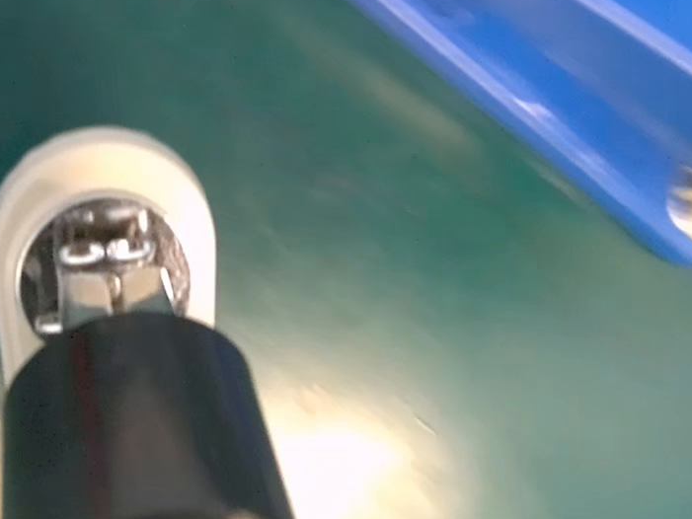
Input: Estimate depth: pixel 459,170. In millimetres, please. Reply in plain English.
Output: In camera coordinates, pixel 459,170 has a depth of 180 millimetres.
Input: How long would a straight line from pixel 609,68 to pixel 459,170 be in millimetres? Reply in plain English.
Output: A straight line from pixel 609,68 to pixel 459,170 would be 43 millimetres long.
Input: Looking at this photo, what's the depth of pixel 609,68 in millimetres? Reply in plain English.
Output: The distance from the camera to pixel 609,68 comes out to 146 millimetres.
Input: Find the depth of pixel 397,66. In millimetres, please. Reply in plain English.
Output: The camera is separated from pixel 397,66 by 167 millimetres.
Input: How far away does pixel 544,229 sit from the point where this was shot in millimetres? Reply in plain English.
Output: From where the picture was taken, pixel 544,229 is about 194 millimetres away.
